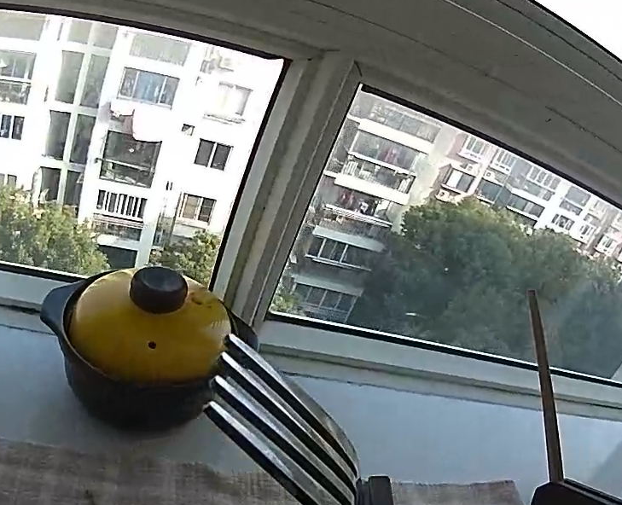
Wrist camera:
(1) Depth-wise, which is further back, the surface at column 395, row 11 or the surface at column 474, row 472?
Solution: the surface at column 474, row 472
(2) Depth-wise, which is further back, the surface at column 520, row 66 or the surface at column 361, row 248?
Solution: the surface at column 361, row 248
(3) Could you tell me how far apart the surface at column 103, row 67 and the surface at column 217, row 483 really are? Answer in centimetres.
Solution: 38.7 cm
